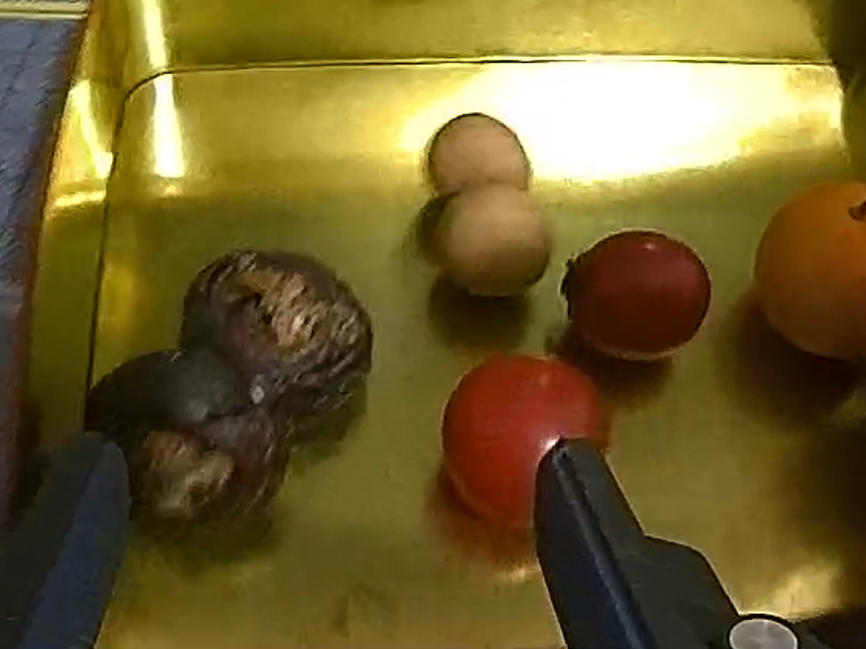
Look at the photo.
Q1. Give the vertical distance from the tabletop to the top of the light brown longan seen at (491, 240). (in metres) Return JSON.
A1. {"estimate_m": 0.02}

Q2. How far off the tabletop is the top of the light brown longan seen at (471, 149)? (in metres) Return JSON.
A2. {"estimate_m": 0.02}

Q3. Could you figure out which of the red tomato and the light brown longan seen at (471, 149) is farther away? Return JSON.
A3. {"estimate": "light brown longan"}

